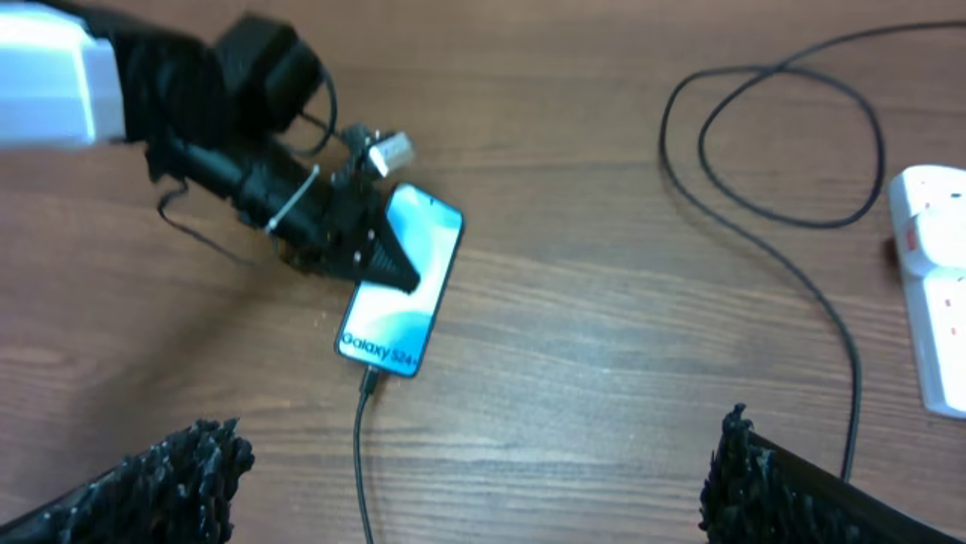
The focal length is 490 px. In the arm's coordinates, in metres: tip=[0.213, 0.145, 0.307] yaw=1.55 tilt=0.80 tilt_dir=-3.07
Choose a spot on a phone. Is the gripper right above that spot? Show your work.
Phone: pixel (390, 316)
Spot straight below the gripper: (518, 458)
Error right in the picture ≈ -0.103 m
Error up in the picture ≈ 0.109 m
Picture right, in the arm's axes = (cos(yaw), sin(yaw)) = (cos(1.55), sin(1.55)) = (0.021, 1.000)
Picture up, in the arm's axes = (-sin(yaw), cos(yaw)) = (-1.000, 0.021)
Move = error right * picture right + error up * picture up = -0.103 * (0.021, 1.000) + 0.109 * (-1.000, 0.021) = (-0.111, -0.101) m
Target = tip + move = (0.213, 0.145) + (-0.111, -0.101) = (0.102, 0.044) m
Length of the move = sqrt((-0.111)^2 + (-0.101)^2) = 0.150 m
Lined up (within 0.02 m)? 0.150 >= 0.02, so no
